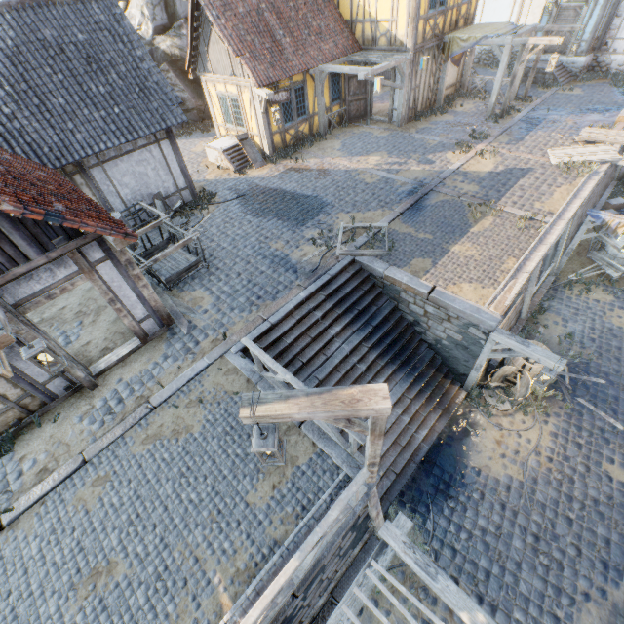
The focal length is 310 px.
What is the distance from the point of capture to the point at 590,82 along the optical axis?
57.0ft

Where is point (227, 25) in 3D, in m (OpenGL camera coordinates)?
(-3.18, 10.78, -11.76)

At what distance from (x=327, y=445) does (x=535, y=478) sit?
6053mm

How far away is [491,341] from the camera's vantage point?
7574mm

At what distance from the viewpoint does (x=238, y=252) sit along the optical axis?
1006 centimetres

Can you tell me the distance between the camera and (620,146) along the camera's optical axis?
11969 millimetres

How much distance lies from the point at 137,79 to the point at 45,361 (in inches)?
364

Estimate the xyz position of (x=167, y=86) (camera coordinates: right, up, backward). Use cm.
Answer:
(-462, 719, -995)

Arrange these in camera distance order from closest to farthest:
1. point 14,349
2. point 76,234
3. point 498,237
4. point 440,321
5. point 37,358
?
point 37,358
point 76,234
point 14,349
point 440,321
point 498,237

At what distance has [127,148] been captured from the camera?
33.3 feet

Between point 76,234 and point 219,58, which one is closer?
point 76,234

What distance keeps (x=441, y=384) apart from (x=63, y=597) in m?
9.07

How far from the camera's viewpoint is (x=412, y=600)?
4406 mm

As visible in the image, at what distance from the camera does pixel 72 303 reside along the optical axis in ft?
30.1

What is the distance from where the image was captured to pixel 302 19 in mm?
13719

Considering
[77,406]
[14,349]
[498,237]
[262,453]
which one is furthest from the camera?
[498,237]

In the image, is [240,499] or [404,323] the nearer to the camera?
[240,499]

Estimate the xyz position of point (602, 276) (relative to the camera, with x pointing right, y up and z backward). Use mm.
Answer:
(11091, 1361, -11930)

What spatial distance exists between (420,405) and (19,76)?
13893mm

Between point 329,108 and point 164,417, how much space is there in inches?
632

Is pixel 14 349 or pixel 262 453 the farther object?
pixel 14 349

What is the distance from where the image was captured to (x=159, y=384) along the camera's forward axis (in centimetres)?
671

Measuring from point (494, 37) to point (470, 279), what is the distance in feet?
42.1
